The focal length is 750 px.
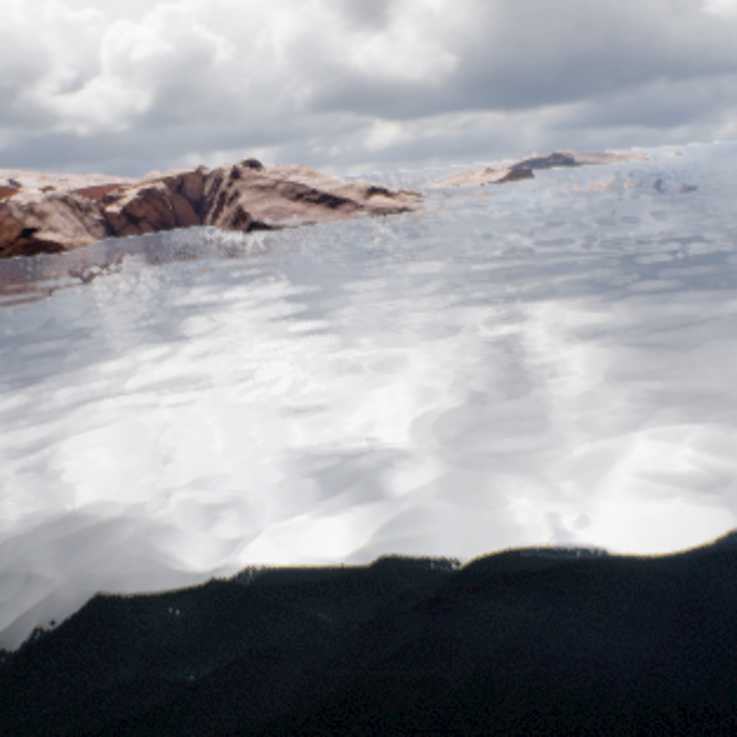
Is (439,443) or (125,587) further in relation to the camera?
(439,443)

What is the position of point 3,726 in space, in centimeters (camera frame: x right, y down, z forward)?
(-612, 598, 1231)

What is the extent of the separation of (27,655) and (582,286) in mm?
39025

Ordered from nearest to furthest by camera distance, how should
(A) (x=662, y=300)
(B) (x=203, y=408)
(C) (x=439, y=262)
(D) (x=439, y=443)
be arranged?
(D) (x=439, y=443) < (B) (x=203, y=408) < (A) (x=662, y=300) < (C) (x=439, y=262)

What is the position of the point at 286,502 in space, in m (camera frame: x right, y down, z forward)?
(-2.22, 3.53, 19.83)

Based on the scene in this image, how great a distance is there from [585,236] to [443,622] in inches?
2375

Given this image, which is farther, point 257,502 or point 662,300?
point 662,300

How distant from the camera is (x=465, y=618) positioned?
14599mm

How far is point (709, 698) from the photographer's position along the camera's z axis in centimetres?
1222

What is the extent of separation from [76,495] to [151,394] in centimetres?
993

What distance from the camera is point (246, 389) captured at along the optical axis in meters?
30.4

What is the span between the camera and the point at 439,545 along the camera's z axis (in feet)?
56.7

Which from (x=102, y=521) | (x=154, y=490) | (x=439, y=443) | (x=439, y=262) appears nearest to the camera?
(x=102, y=521)

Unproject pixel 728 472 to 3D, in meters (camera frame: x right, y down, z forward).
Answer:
(9.14, 2.63, 20.06)

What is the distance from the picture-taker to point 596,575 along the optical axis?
15714 millimetres

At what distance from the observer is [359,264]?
210ft

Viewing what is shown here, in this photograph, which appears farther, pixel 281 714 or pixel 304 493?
pixel 304 493

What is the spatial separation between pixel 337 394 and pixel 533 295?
19741 mm

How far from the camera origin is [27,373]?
118 ft

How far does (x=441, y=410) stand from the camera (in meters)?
26.2

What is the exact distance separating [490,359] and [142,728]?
22710 mm

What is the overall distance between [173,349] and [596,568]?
89.1 feet

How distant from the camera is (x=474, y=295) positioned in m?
46.2
